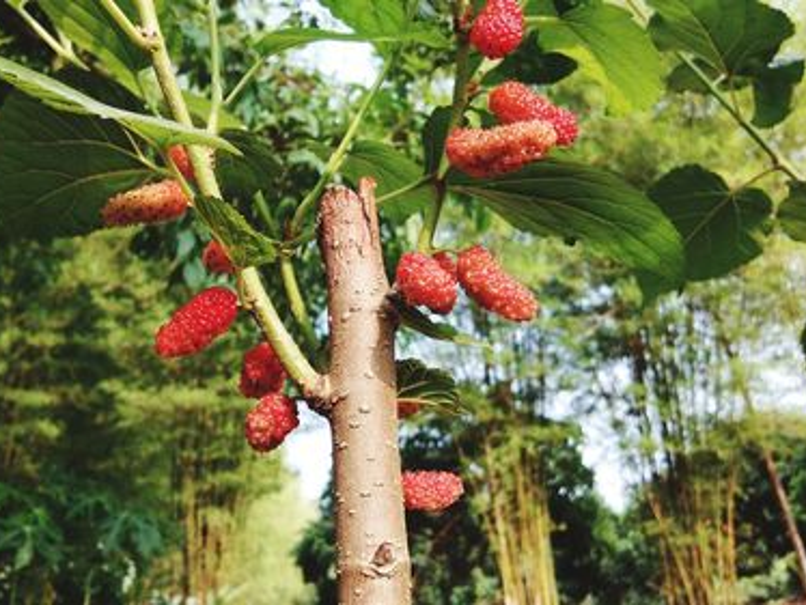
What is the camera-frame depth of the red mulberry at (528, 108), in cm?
37.4
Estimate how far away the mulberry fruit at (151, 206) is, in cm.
37.5
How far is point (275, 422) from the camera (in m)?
0.326
